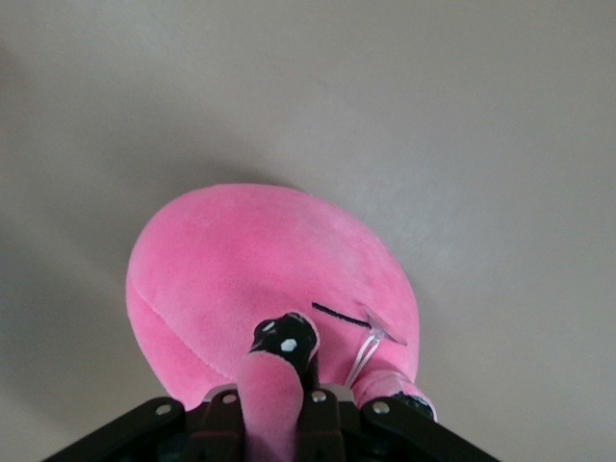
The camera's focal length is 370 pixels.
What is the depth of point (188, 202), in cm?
26.1
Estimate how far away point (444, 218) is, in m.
0.305
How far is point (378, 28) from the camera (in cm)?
28.9
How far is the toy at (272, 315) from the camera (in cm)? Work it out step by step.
Actual size ≈ 15.9 cm
Opposite edges: (145, 355), (403, 275)
Size in pixels = sqrt((403 - 145)^2 + (355 - 275)^2) = 270 px
Distance from the camera = focal length * actual size / size in pixels = 370 * 15.9 / 270 = 21.8 cm
